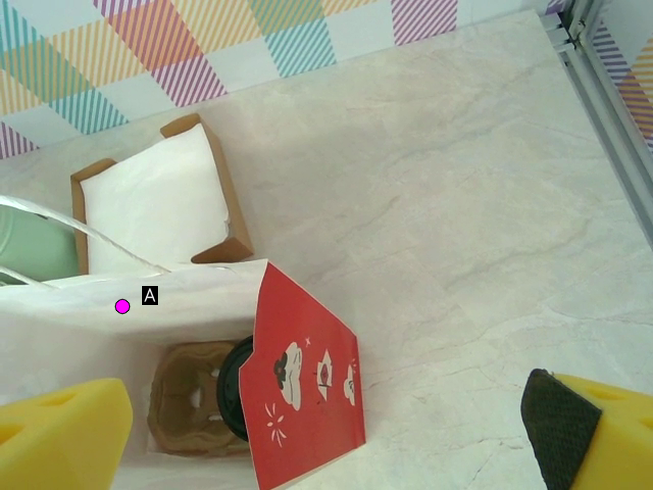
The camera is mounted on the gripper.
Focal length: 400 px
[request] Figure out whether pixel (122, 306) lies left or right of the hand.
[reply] Left.
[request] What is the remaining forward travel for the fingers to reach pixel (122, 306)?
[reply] About 170 millimeters.
